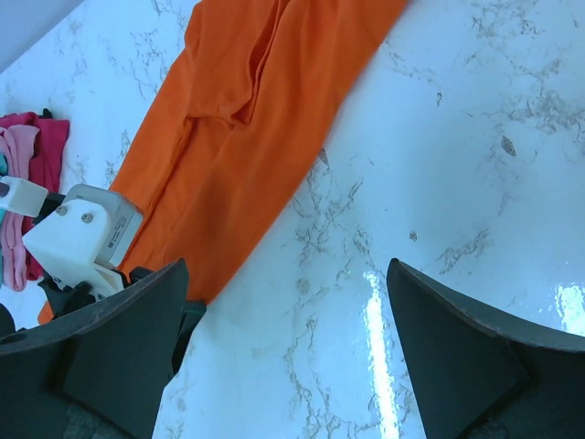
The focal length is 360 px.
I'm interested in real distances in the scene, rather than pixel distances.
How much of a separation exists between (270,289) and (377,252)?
0.333ft

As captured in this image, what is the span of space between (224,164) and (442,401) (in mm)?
262

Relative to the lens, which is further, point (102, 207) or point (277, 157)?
point (277, 157)

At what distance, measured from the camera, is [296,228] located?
298mm

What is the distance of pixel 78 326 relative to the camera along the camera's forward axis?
82 millimetres

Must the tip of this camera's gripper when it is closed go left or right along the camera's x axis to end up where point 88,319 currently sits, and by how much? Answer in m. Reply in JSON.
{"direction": "left", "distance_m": 0.048}

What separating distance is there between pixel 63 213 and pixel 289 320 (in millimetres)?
182

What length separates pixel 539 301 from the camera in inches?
8.12

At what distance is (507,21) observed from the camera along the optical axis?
22.2 cm

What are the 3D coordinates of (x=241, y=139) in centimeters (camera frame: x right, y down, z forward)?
(-4.2, -6.9, 30.3)

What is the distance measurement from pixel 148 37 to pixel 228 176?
23.5cm

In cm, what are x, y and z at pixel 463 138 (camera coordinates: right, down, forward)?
(11.3, -5.4, 23.3)

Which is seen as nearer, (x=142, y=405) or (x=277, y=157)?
(x=142, y=405)

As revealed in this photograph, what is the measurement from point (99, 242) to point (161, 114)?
22.5cm

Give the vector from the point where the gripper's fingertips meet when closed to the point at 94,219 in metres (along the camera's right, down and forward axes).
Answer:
(-0.106, -0.021, 0.046)

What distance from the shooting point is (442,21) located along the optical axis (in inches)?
9.58

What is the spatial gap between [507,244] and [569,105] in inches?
3.40

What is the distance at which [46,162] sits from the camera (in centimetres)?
49.9

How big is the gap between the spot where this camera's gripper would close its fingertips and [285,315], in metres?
0.16

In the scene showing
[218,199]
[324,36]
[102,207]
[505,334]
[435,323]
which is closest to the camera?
[505,334]

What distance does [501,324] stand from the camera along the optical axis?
82 mm

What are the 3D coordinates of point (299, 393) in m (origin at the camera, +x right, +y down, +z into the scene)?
(0.007, 0.140, 0.288)

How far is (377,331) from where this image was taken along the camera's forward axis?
257 mm

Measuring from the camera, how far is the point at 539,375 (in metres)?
0.06

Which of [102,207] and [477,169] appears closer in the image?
[102,207]

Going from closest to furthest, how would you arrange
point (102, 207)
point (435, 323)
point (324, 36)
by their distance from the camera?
point (435, 323), point (102, 207), point (324, 36)

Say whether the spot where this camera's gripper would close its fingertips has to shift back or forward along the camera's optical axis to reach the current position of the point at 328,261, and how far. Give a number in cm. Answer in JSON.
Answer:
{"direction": "forward", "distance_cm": 13.2}
